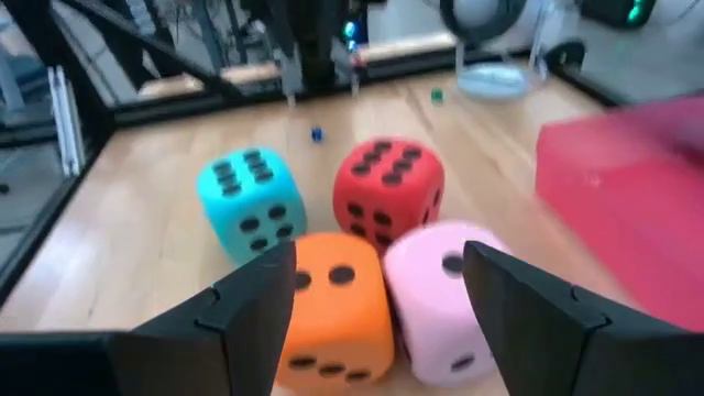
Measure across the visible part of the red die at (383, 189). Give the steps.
Physical size ≈ 10.2 cm
Edge pixels: (337, 219), (437, 157)
Size in the image = sqrt((437 - 337)^2 + (219 - 157)^2) = 118 px
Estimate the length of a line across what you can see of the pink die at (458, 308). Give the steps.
Physical size ≈ 9.9 cm
Edge pixels: (434, 223), (477, 375)
Size in the image = sqrt((477 - 434)^2 + (375 - 223)^2) = 158 px
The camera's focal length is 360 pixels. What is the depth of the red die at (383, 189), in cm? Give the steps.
Depth = focal length * physical size / size in the image = 360 * 10.2 / 118 = 31.1 cm
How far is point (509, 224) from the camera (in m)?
0.343
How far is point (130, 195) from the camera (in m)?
0.443
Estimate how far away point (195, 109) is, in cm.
57.8
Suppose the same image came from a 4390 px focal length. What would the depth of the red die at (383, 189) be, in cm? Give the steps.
Depth = focal length * physical size / size in the image = 4390 * 10.2 / 118 = 379.5 cm
